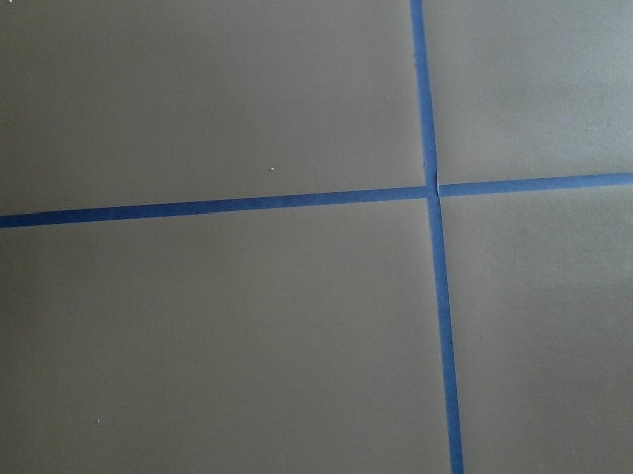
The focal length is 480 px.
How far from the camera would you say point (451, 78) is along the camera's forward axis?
0.398m

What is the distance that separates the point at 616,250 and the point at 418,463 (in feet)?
0.761

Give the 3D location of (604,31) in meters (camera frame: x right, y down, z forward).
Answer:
(0.238, -0.170, 0.402)

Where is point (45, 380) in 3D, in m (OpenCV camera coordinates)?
(-0.214, 0.113, 0.376)

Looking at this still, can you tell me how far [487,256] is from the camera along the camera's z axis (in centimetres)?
38.7

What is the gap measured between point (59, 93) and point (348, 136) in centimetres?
23.8

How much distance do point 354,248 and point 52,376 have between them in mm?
259

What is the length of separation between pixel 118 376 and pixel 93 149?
183mm

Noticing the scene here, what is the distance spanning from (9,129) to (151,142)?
11.7 centimetres

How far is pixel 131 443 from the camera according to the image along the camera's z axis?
37.2 centimetres

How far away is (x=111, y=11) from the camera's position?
1.313 feet

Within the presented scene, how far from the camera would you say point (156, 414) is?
375 mm

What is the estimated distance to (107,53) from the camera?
0.397 metres

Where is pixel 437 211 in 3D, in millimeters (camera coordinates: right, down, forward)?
(97, -20, 390)

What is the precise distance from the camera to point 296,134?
0.393m

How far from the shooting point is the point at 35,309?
380 mm

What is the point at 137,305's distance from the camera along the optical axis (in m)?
0.381

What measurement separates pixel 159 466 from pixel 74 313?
0.453ft
